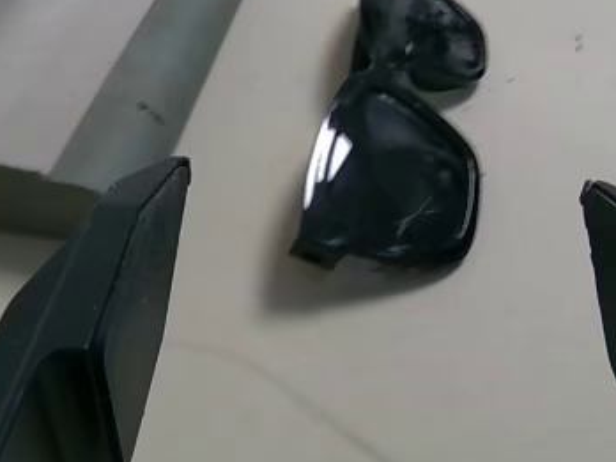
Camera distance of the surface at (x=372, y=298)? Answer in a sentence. It's 7.6 inches away.
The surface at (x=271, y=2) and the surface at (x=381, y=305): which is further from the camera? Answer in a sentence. That would be the surface at (x=271, y=2).
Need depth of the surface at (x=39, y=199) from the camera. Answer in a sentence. That's 7.9 inches.
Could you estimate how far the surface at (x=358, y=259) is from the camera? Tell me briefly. 8.0 inches or so.
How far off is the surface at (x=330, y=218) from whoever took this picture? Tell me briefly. 7.9 inches or so.
